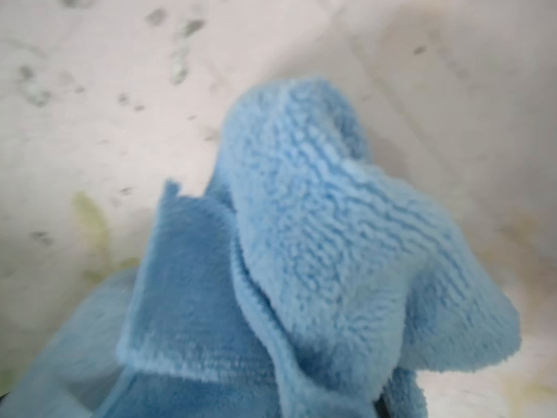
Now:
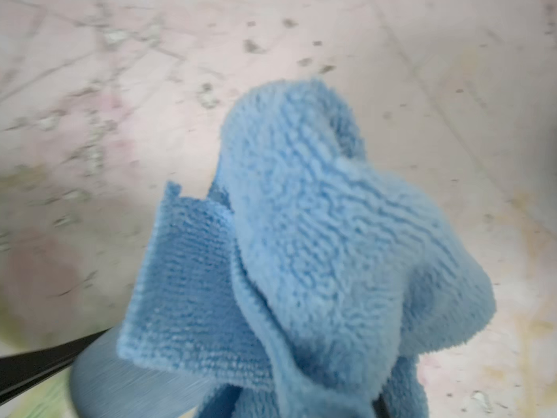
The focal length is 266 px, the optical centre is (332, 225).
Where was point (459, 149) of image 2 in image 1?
[420, 152]
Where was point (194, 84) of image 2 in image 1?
[8, 67]
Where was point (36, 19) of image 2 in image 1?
out of view
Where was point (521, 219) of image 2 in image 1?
[520, 255]
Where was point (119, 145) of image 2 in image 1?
out of view
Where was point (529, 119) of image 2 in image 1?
[545, 95]
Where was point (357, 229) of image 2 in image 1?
moved
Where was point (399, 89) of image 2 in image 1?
[315, 55]
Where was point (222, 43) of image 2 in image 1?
out of view
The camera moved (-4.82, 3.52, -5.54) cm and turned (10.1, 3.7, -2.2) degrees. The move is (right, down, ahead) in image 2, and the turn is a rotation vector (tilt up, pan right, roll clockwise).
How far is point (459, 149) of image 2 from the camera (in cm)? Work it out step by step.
Match in image 1: (420, 152)
Lens distortion: small
With the camera's turn undone = (420, 152) rotated by (-10.1, -3.7, 2.2) degrees = (401, 204)
Disparity in x = 401 - 459 = -58 px
Pixels from centre = 401 - 332 = 69 px
Depth = (focal length · move right - pixels from centre · move ahead) / disparity = (266 · (-4.82) - 69 · (-5.54)) / (-58) = (-1282.12 - (-382.26)) / (-58) = -899.86 / (-58) = 15.5 cm
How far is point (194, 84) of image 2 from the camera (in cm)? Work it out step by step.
Match in image 1: (8, 67)
Lens distortion: small, but non-square pixels can throw off triangulation
Depth ≈ 15.9 cm
